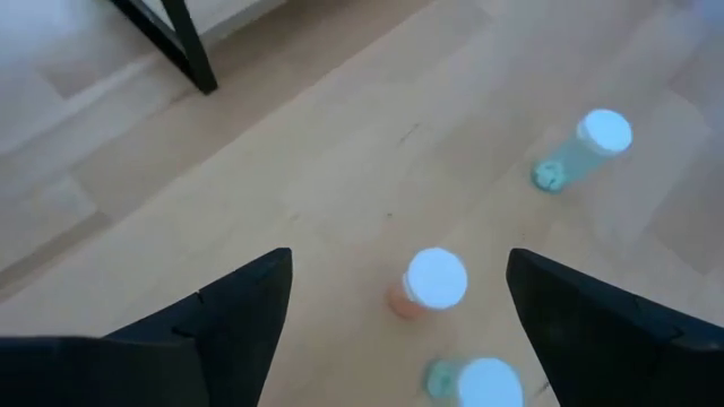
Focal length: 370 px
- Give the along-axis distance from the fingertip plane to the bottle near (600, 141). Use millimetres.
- ~99 millimetres
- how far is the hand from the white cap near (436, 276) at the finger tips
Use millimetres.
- ~53 millimetres
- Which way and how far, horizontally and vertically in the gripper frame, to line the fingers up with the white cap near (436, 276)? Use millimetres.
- right 20 millimetres, down 26 millimetres
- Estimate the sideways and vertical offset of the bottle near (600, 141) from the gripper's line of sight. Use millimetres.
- right 116 millimetres, up 22 millimetres
